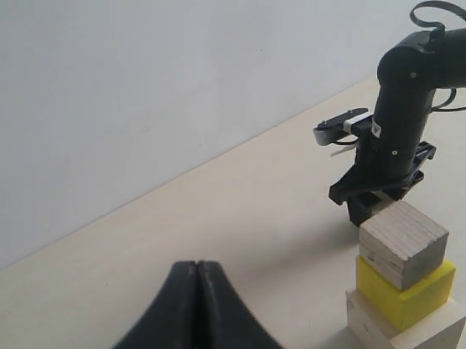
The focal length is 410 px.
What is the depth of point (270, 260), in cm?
59.4
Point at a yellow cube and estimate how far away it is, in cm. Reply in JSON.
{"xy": [405, 307], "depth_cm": 37.3}
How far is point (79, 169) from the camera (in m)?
0.684
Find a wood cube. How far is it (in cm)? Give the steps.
Pixel: (403, 243)
Endpoints: (376, 269), (428, 217)
Span in the image = √((428 - 376)² + (269 - 217)²) = 74 px
Actual span ≈ 6.4 cm
Depth = focal length × actual span / span in the image = 410 × 6.4 / 74 = 35.5 cm
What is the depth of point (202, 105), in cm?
71.4
